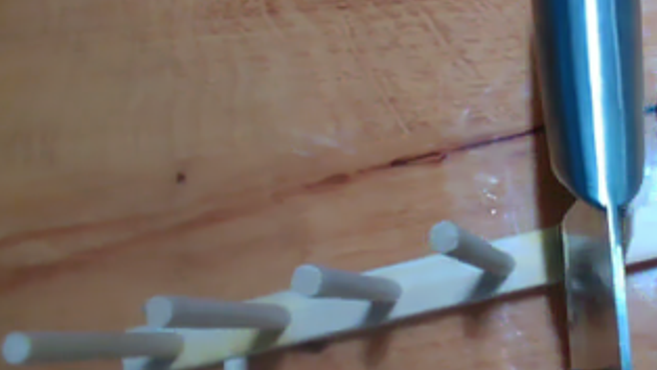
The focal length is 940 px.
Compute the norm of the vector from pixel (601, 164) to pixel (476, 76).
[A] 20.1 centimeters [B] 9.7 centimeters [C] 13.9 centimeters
A
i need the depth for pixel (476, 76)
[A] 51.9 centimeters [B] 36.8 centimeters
B
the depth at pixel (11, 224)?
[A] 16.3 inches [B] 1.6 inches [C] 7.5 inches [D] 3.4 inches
A
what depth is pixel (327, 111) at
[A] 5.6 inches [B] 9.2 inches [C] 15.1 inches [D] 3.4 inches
C
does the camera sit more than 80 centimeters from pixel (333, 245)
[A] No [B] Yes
A
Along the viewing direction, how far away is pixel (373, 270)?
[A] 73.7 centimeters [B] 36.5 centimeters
B
